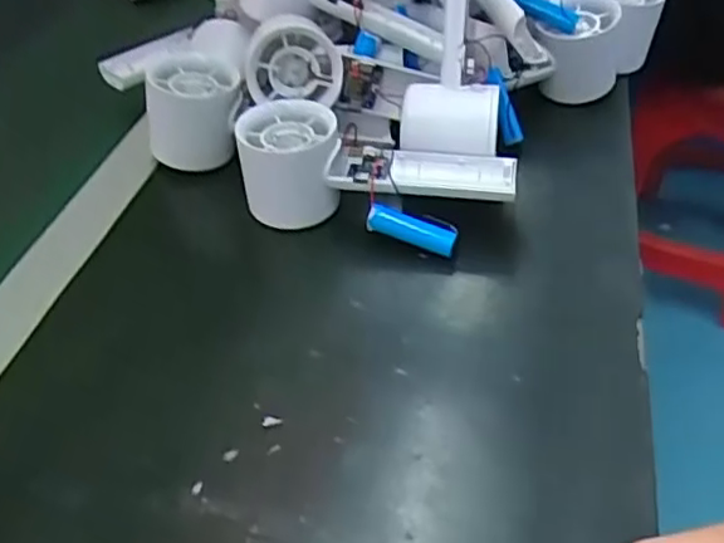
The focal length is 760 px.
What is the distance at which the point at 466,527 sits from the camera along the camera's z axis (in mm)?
301

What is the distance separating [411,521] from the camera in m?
0.303

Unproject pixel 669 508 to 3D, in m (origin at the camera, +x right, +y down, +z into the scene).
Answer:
(0.674, 0.520, 1.667)

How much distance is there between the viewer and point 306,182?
0.419 metres

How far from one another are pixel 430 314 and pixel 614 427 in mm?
103

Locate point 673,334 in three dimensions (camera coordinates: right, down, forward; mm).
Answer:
(622, 127, 1520)

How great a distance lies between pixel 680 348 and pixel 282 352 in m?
1.351

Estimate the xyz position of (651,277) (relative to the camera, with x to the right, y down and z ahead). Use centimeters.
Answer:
(54.9, 1.1, 144.2)

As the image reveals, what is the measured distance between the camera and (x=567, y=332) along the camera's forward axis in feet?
1.259

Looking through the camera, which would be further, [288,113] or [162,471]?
[288,113]

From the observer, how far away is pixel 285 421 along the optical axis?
13.42 inches

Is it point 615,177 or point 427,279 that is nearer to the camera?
point 427,279

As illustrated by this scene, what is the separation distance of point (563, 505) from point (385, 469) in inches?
2.90

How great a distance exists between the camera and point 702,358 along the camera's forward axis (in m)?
1.550

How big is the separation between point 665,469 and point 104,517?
5.197ft

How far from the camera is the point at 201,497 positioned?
314 mm

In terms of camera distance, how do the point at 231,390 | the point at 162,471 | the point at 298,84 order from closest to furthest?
the point at 162,471 < the point at 231,390 < the point at 298,84

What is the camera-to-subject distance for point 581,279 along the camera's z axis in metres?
0.411

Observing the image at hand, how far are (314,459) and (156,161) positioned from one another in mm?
248

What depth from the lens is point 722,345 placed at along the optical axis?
5.041 ft

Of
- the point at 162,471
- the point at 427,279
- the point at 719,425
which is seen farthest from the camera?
the point at 719,425

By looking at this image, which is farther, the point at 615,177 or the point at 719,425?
the point at 719,425

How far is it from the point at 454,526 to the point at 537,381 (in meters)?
0.086
